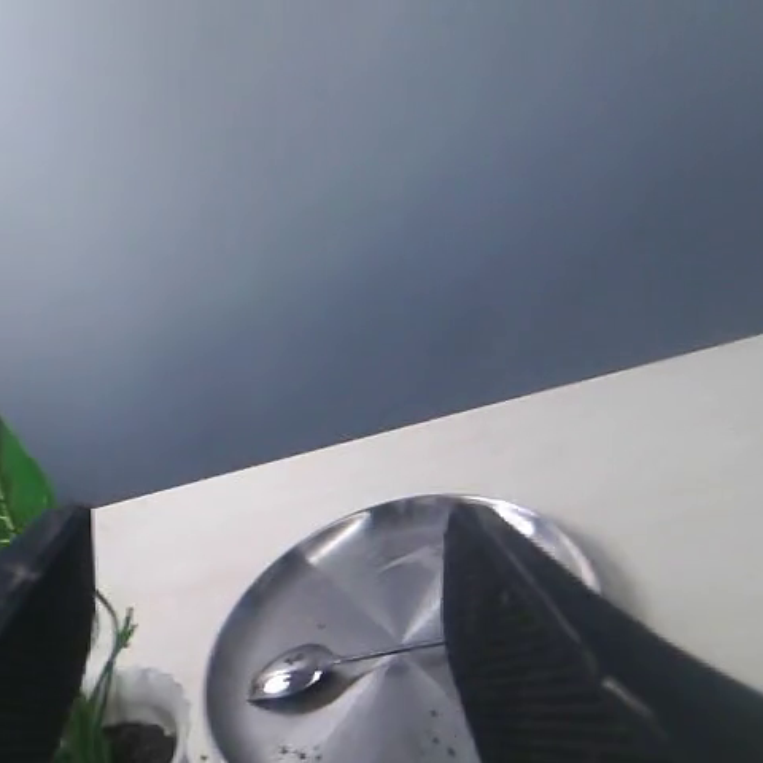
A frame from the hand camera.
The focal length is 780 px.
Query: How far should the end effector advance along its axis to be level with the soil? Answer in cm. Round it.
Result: 23 centimetres
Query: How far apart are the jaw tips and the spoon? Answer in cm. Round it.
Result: 43 centimetres
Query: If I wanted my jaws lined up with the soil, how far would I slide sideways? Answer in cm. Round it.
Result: 8 centimetres to the left
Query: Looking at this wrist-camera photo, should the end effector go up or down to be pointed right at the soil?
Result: Down
